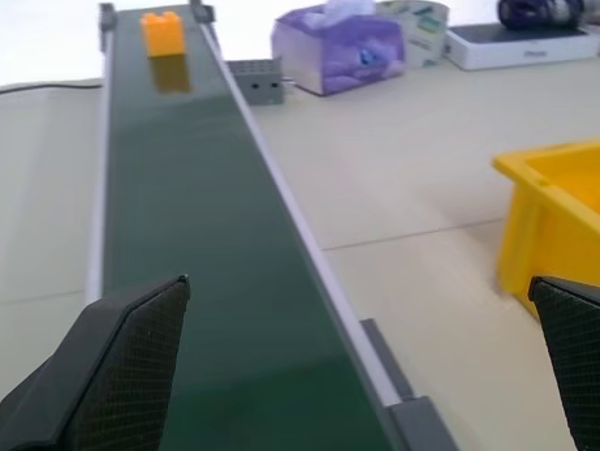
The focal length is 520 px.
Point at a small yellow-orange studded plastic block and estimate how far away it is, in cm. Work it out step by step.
Pixel: (162, 29)
Edge pixels: (145, 36), (182, 31)
Size in the image = √((182 - 145)² + (36 - 31)²) = 37 px
Real size ≈ 3.2 cm
Depth = focal length × real size / size in the image = 520 × 3.2 / 37 = 45.0 cm
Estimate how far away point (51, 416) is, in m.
0.059
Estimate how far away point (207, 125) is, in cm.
31.6
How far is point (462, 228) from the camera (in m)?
0.353
